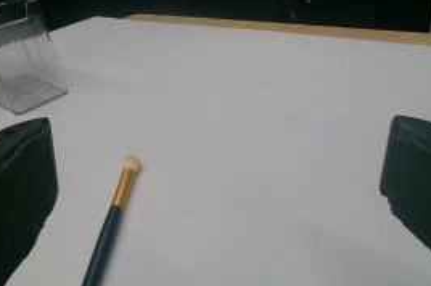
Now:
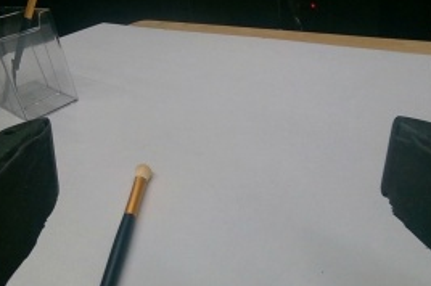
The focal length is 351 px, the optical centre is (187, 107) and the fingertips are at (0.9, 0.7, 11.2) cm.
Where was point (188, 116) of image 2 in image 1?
[180, 108]
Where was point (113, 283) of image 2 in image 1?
[97, 277]
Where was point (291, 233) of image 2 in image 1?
[285, 228]
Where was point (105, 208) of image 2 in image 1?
[92, 201]
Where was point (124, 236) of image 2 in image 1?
[110, 229]
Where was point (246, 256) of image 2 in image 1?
[238, 249]
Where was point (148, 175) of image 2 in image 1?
[137, 167]
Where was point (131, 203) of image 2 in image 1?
[118, 195]
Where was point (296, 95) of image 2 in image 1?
[291, 87]
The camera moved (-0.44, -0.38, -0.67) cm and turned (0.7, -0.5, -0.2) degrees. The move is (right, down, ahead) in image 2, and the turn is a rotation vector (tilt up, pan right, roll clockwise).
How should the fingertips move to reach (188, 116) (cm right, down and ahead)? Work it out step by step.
Same point in image 1: (180, 108)
Lens distortion: small
Without the rotation = (180, 108) rotated by (-0.7, 0.5, 0.2) degrees = (183, 112)
Parallax in x = 183 − 188 = -5 px, too small to triangulate
Estimated depth ≈ 31.4 cm
Right of the camera = (x − centre x) × depth / focal length = (188 − 187) × 31.4 / 351 = 0.1 cm
Down from the camera = (y − centre y) × depth / focal length = (116 − 107) × 31.4 / 351 = 0.8 cm
Offset = (right, down, depth) − fingertips = (0.1, 0.8, 31.4) − (0.9, 0.7, 11.2) = (-0.8, 0.1, 20.2) cm
Between the fingers? no
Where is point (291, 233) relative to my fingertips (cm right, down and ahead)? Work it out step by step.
Same point in image 1: (285, 228)
Lens distortion: small
Without the rotation = (285, 228) rotated by (-0.7, 0.5, 0.2) degrees = (288, 233)
Parallax in x = 288 − 291 = -3 px, too small to triangulate
Estimated depth ≈ 18.1 cm
Right of the camera = (x − centre x) × depth / focal length = (291 − 187) × 18.1 / 351 = 5.4 cm
Down from the camera = (y − centre y) × depth / focal length = (233 − 107) × 18.1 / 351 = 6.5 cm
Offset = (right, down, depth) − fingertips = (5.4, 6.5, 18.1) − (0.9, 0.7, 11.2) = (4.5, 5.8, 6.9) cm
Between the fingers? no
